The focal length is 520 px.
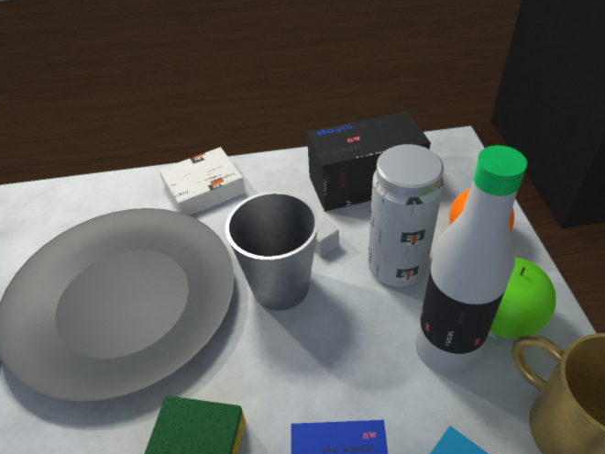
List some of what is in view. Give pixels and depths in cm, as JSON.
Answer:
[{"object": "box", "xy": [203, 182], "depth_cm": 63.6}, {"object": "plate", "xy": [114, 304], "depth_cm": 54.7}, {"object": "bottle", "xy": [471, 267], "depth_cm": 37.1}]

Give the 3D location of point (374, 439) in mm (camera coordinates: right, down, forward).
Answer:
(51, 151, 368)

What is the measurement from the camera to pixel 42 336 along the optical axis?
20.51 inches

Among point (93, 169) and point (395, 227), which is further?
point (93, 169)

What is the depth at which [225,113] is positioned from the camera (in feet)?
6.85

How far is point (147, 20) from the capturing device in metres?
2.68

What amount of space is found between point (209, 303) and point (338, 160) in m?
0.21

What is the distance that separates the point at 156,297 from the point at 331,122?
61.43 inches

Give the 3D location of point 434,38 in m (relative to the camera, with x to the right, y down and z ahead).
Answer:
(0.613, -0.880, 2.420)

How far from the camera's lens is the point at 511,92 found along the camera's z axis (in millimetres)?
1772

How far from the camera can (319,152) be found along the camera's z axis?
591mm

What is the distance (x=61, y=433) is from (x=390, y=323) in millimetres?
315

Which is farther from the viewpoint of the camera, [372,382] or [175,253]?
[175,253]

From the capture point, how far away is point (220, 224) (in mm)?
624

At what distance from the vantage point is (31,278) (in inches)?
22.13

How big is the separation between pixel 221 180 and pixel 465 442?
398 millimetres

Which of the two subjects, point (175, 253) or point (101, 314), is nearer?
point (101, 314)

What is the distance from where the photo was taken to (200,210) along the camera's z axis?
0.64 metres
